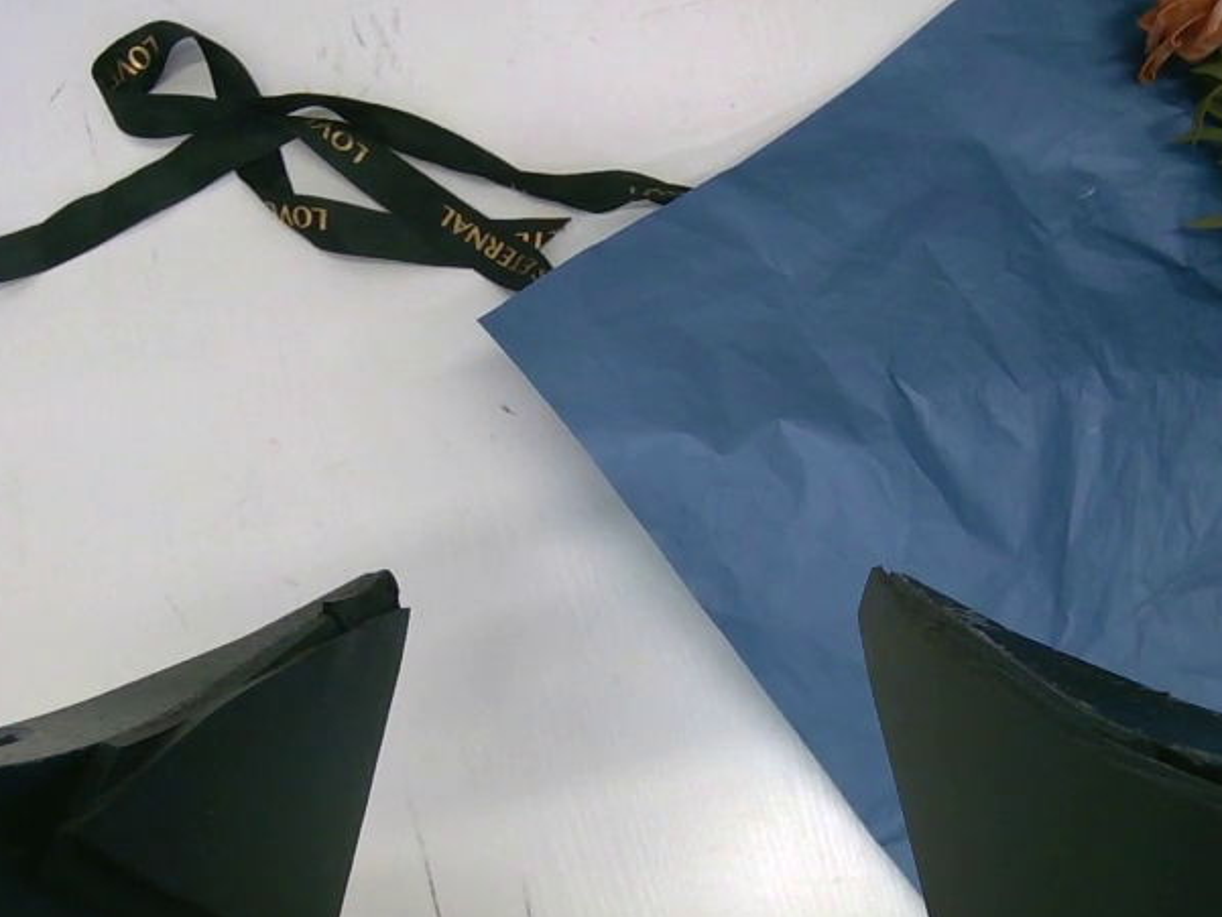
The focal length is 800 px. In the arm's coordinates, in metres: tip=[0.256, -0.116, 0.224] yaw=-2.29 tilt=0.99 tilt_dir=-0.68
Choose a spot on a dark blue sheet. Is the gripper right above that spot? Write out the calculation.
Dark blue sheet: at (936, 344)
Spot straight below the gripper: (668, 584)
Gap right in the image ~ 0.118 m
Gap up in the image ~ 0.103 m
Image right, in the arm's axes = (cos(yaw), sin(yaw)) = (cos(-2.29), sin(-2.29)) = (-0.659, -0.752)
Image up, in the arm's axes = (-sin(yaw), cos(yaw)) = (0.752, -0.659)
Move = gap right * image right + gap up * image up = 0.118 * (-0.659, -0.752) + 0.103 * (0.752, -0.659) = (0.000, -0.157) m
Goal = tip + move = (0.256, -0.116) + (0.000, -0.157) = (0.256, -0.273) m
Distance to move = sqrt(0.000**2 + (-0.157)**2) = 0.157 m
Lined up (within 0.02 m)? 0.157 >= 0.02, so no
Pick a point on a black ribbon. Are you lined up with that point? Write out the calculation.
Black ribbon: at (236, 131)
Spot straight below the gripper: (668, 584)
Gap right in the image ~ -0.211 m
Gap up in the image ~ 0.221 m
Image right, in the arm's axes = (cos(yaw), sin(yaw)) = (cos(-2.29), sin(-2.29)) = (-0.659, -0.752)
Image up, in the arm's axes = (-sin(yaw), cos(yaw)) = (0.752, -0.659)
Move = gap right * image right + gap up * image up = -0.211 * (-0.659, -0.752) + 0.221 * (0.752, -0.659) = (0.305, 0.013) m
Goal = tip + move = (0.256, -0.116) + (0.305, 0.013) = (0.561, -0.103) m
Distance to move = sqrt(0.305**2 + 0.013**2) = 0.305 m
Lined up (within 0.02 m)? 0.305 >= 0.02, so no
